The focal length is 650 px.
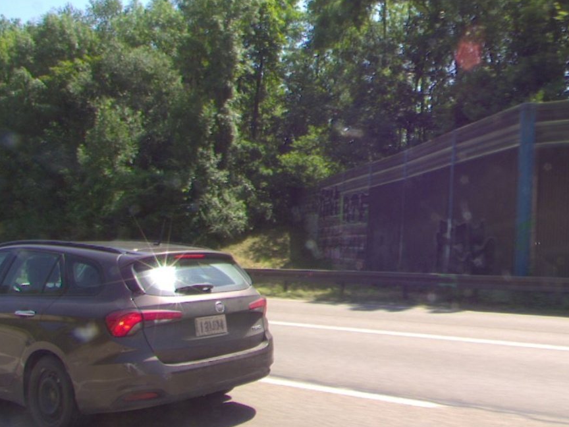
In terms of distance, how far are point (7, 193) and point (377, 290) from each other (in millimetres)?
31489

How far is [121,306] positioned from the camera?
5.05 metres

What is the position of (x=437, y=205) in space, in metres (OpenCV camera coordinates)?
(4.87, -0.25, 20.18)

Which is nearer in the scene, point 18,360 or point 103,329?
point 103,329

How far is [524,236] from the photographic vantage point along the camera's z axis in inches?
598

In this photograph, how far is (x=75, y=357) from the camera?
5589mm

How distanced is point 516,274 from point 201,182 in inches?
965

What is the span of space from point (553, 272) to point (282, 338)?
11.1 metres

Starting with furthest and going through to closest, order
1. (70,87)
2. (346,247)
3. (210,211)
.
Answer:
(70,87) > (210,211) > (346,247)

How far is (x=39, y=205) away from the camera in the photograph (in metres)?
41.4

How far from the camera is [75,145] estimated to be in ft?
136

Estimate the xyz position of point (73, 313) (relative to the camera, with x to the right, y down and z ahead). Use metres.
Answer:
(-1.56, 0.73, 5.29)

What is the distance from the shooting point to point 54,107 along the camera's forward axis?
135ft

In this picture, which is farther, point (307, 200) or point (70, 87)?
point (70, 87)

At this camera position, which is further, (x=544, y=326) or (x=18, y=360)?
(x=544, y=326)

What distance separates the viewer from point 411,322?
11.9 meters

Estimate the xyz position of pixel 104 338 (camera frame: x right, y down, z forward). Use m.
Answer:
(-1.41, 0.97, 5.56)

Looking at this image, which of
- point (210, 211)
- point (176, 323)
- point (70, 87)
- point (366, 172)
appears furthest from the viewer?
point (70, 87)

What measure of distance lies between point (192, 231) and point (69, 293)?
30139 mm

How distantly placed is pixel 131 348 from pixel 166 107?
37.5 m

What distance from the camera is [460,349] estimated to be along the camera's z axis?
348 inches

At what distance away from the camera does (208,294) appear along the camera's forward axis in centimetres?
508

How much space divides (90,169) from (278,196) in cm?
1207
